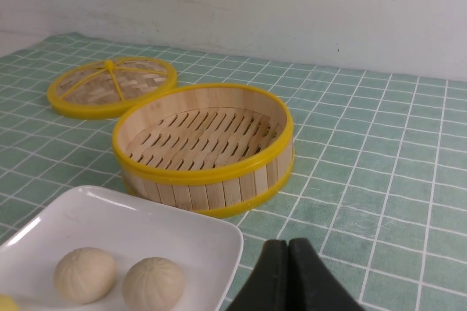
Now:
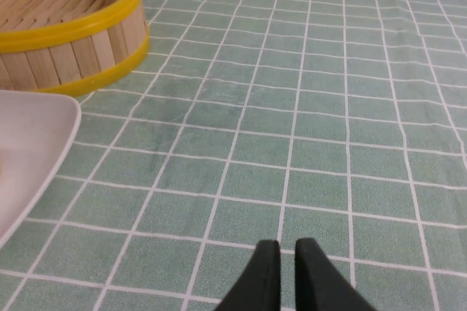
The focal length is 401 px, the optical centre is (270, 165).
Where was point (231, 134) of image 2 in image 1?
[363, 271]
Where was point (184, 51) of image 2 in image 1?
[322, 173]
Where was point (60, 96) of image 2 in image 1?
[227, 224]
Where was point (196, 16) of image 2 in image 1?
[332, 134]
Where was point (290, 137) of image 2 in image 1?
[418, 282]
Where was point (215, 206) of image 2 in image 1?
out of view
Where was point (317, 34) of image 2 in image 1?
[448, 161]
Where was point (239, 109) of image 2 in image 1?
[369, 243]
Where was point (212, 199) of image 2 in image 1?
out of view
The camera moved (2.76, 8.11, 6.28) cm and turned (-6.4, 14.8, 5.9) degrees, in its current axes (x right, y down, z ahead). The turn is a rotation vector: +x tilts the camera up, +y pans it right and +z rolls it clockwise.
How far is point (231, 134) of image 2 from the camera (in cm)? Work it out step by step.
Same point in image 1: (363, 271)
Lens distortion: small
Without the rotation = (363, 271) rotated by (6.4, -14.8, -5.9) degrees = (265, 218)
Parallax in y = 218 - 134 = 84 px
Pixels from centre = 218 - 165 = 53 px
Depth = (focal length * move down - pixels from centre * move ahead) / parallax = (401 * 8.11 - 53 * 6.28) / 84 = (3252.11 - 332.84) / 84 = 2919.27 / 84 = 34.8 cm
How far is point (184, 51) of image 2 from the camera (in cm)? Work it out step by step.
Same point in image 1: (322, 173)
Lens distortion: small
Without the rotation = (322, 173) rotated by (6.4, -14.8, -5.9) degrees = (216, 128)
Parallax in y = 128 - 51 = 77 px
Pixels from centre = 128 - 165 = -37 px
Depth = (focal length * move down - pixels from centre * move ahead) / parallax = (401 * 8.11 - (-37) * 6.28) / 77 = (3252.11 - (-232.36)) / 77 = 3484.47 / 77 = 45.3 cm
